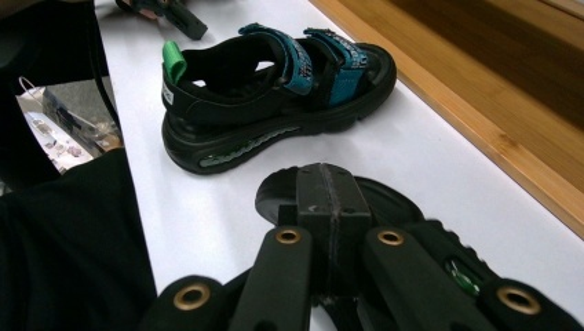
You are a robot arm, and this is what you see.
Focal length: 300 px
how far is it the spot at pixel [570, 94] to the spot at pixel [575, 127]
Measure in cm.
They're about 3.8 centimetres apart.
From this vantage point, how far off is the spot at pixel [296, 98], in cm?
The camera is 23.3 centimetres from the spot at pixel [296, 98].
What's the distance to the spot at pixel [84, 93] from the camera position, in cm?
Maybe 115.8 centimetres.
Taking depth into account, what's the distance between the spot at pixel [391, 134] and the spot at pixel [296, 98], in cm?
Around 8.2 centimetres, point to point.
